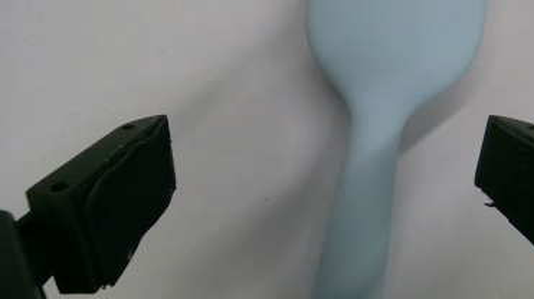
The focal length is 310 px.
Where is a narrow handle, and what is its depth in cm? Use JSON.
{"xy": [350, 278], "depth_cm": 11.6}
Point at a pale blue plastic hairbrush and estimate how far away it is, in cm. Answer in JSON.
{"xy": [399, 3], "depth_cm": 12.2}
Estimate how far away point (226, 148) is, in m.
0.15
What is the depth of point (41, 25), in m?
0.17
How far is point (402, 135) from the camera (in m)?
0.15
